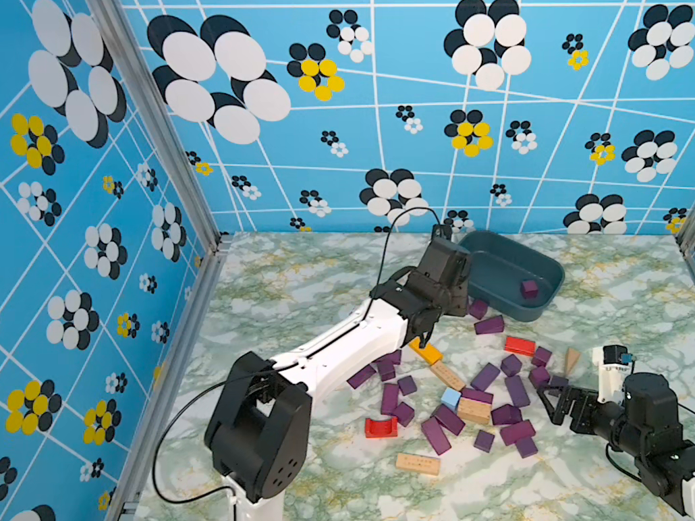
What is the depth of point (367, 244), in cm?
122.5
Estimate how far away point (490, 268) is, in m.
1.17
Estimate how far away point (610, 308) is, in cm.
110.3
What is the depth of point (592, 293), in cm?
112.3
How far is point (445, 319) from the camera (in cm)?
108.1
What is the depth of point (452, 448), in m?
0.90
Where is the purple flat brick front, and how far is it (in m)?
(510, 433), 0.917 m
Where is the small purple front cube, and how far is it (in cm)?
(483, 442), 89.9 cm
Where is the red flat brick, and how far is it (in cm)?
(525, 347), 101.4 cm
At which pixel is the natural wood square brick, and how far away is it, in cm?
(469, 410), 91.8 cm
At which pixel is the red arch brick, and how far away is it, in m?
(373, 429), 0.898 m
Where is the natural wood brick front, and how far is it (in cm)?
(410, 461), 87.1 cm
